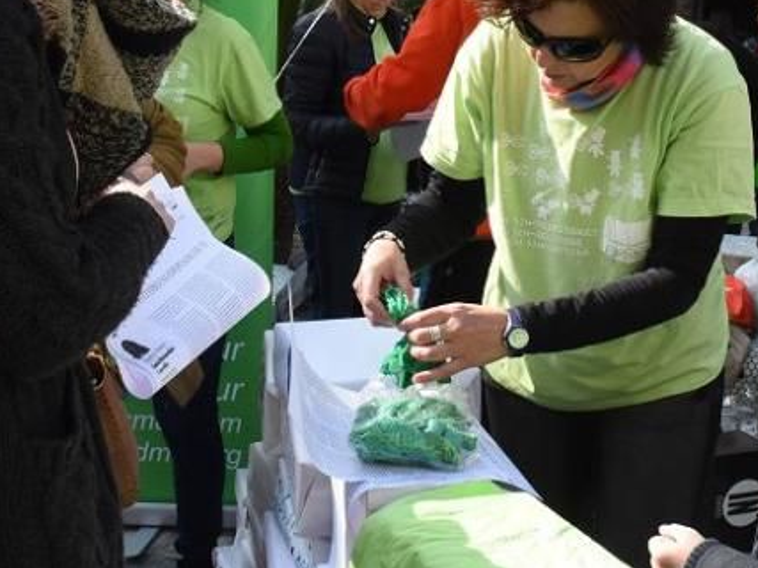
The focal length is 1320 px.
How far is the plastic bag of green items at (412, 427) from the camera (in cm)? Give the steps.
Opposite edges: (350, 424), (477, 433)
Actual size ≈ 19.0 cm
Apparent size = √((477 − 350)² + (433 − 424)²) = 127 px
Depth = focal length × actual size / apparent size = 1320 × 19.0 / 127 = 197.5 cm
